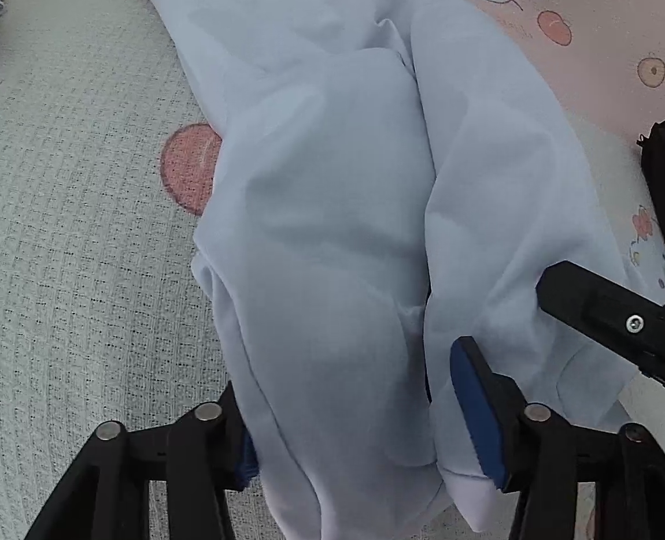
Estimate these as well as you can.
Q: Which one is less deep in the scene, the point at column 115, row 224 or the point at column 105, row 405?
A: The point at column 105, row 405
Q: Which one is less deep in the scene, the point at column 198, row 99 or the point at column 217, row 417?
A: The point at column 217, row 417
Q: Which one is less deep in the scene, the point at column 245, row 194 or the point at column 630, row 403?
A: The point at column 245, row 194
Q: How far would I have to move to get from the point at column 105, row 405 to the point at column 266, row 189 in a straight line? Give it in cm.
A: About 11 centimetres
Q: How much is the distance from the point at column 217, row 417 to the point at column 630, row 403? Give it in cm.
A: About 30 centimetres
Q: Not the pixel distance, the real one: how far is the point at column 198, row 99 from the point at column 245, row 194? Give it in cm.
A: About 11 centimetres
